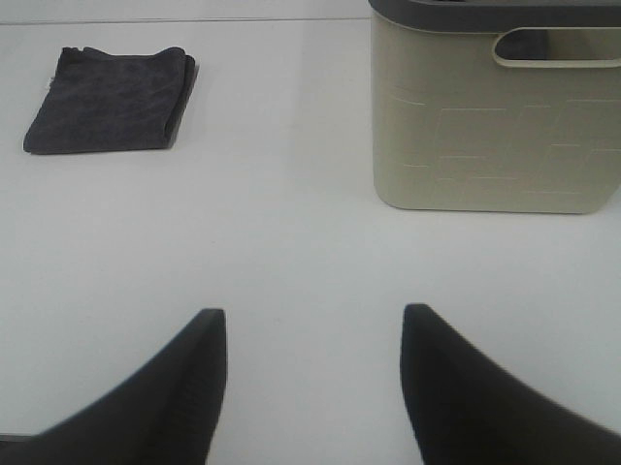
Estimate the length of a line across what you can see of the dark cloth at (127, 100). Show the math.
True size ≈ 15.7 cm
Edge pixels: (44, 100), (185, 100)
Size in pixels = 185 - 44 = 141 px
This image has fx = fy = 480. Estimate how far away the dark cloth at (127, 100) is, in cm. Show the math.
Distance = focal length · true size / size in pixels = 480 · 15.7 / 141 = 53.4 cm
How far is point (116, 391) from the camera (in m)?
0.080
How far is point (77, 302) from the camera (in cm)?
41.0
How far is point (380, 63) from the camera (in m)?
0.355
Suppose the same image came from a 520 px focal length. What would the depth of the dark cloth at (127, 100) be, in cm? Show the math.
Distance = focal length · true size / size in pixels = 520 · 15.7 / 141 = 57.9 cm
